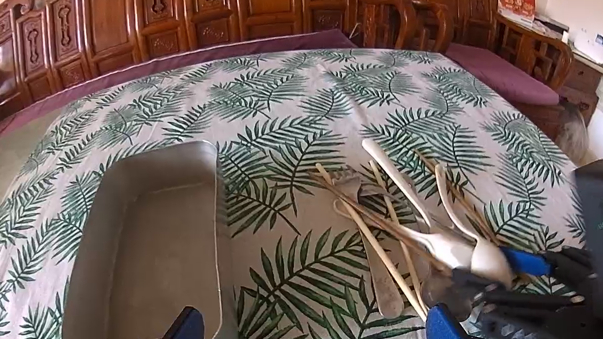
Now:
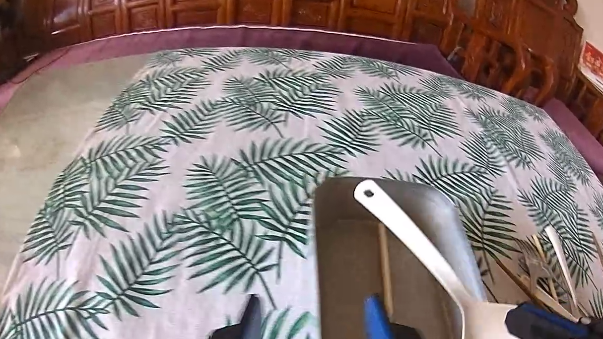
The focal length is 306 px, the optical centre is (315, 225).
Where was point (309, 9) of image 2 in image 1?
[212, 28]
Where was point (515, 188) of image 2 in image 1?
[359, 124]
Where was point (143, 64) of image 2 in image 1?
[56, 117]
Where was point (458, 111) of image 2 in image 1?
[313, 76]
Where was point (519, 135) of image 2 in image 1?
[388, 79]
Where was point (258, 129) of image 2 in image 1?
[117, 144]
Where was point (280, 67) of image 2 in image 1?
[152, 89]
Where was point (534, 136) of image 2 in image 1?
[412, 76]
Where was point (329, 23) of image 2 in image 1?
[231, 36]
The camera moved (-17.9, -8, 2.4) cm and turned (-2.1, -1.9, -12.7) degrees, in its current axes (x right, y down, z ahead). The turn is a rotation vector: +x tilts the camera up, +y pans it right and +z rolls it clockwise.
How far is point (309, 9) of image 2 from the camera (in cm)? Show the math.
Match in image 1: (212, 28)
Lens distortion: too large to triangulate
Estimated depth: about 96.6 cm
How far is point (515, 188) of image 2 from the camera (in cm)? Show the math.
Match in image 1: (359, 124)
Lens distortion: too large to triangulate
Estimated depth: about 36.0 cm
